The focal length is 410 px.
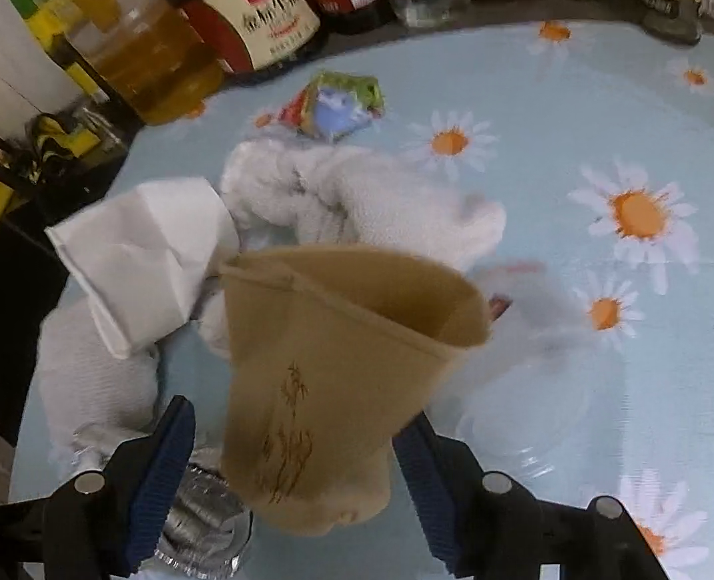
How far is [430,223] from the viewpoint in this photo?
0.444 ft

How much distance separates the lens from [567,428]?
12.8 cm

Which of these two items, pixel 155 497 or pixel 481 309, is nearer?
pixel 155 497

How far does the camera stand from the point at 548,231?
0.16 meters

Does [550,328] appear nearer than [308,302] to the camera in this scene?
No

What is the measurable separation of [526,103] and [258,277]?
0.18m

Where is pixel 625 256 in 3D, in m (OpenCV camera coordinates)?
(0.115, -0.015, 0.146)

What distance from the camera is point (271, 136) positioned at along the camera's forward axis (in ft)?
0.87

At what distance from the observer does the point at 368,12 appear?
274 mm

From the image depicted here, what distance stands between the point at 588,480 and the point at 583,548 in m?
0.07

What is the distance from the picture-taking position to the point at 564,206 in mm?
166

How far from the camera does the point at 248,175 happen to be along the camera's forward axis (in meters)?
0.17

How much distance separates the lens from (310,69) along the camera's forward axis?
289mm

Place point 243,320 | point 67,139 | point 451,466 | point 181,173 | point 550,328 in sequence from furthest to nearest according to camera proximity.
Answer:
point 67,139 → point 181,173 → point 550,328 → point 243,320 → point 451,466

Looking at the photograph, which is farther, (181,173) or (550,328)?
(181,173)

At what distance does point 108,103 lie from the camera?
0.35m

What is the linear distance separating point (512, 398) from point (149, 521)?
0.12 meters

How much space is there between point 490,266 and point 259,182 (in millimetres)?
103

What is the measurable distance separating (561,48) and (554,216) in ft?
0.46

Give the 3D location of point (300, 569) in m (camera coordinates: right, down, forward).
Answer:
(-0.018, 0.110, 0.134)

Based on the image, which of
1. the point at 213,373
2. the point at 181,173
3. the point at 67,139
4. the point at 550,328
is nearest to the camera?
the point at 550,328

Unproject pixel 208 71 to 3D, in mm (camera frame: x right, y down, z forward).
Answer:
(-129, -205, 322)

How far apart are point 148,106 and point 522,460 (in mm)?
403
